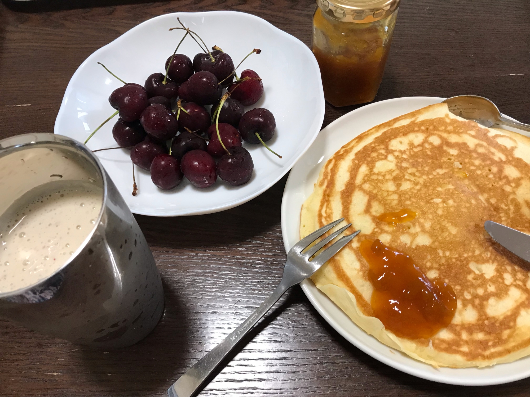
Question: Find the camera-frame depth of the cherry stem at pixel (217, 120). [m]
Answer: around 0.277 m

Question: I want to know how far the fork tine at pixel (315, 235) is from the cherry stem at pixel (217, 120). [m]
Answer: around 0.101 m

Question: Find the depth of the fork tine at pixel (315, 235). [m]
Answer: around 0.249 m

